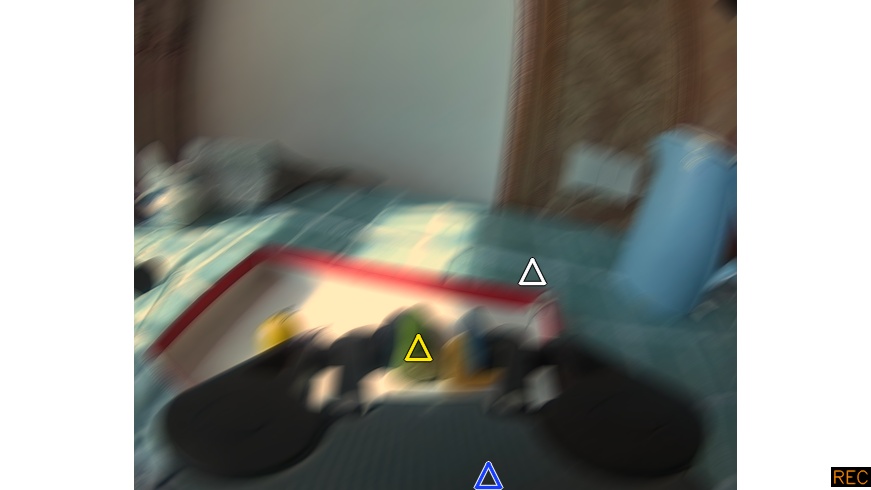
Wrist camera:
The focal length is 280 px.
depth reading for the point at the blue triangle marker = 0.036 metres
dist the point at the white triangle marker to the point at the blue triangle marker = 0.332 metres
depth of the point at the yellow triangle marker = 0.191 metres
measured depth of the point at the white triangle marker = 0.346 metres
